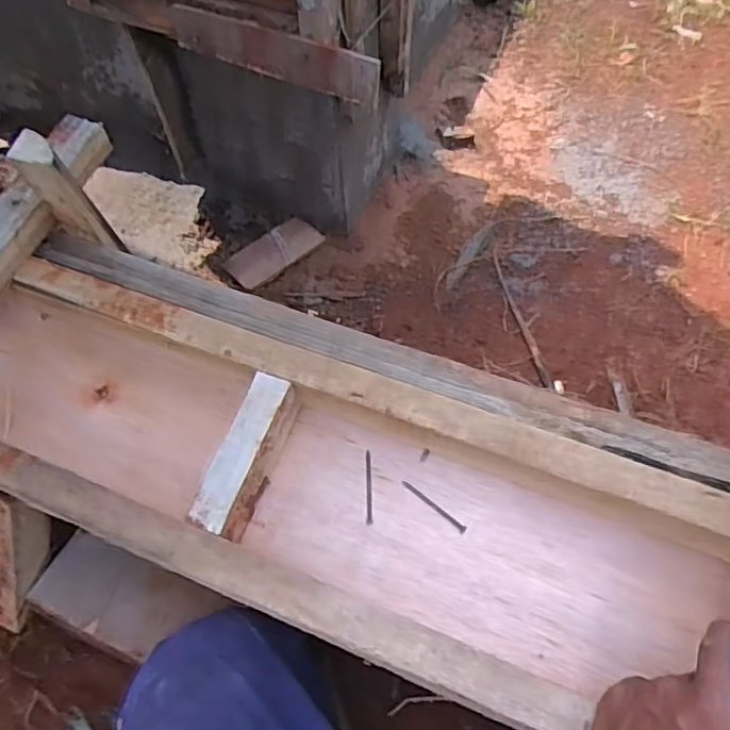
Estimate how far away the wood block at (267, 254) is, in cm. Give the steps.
Endpoints: (233, 279), (312, 226)
Real size: about 17.1 cm
Size in pixels = sqrt((312 - 233)^2 + (279 - 226)^2) = 95 px
Focal length: about 640 px
Depth = focal length * real size / size in pixels = 640 * 17.1 / 95 = 115.2 cm
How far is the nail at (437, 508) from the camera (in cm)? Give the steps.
Endpoints: (403, 480), (465, 532)
Real size: about 7.7 cm
Size in pixels = sqrt((465 - 403)^2 + (532 - 480)^2) = 81 px
Depth = focal length * real size / size in pixels = 640 * 7.7 / 81 = 60.8 cm
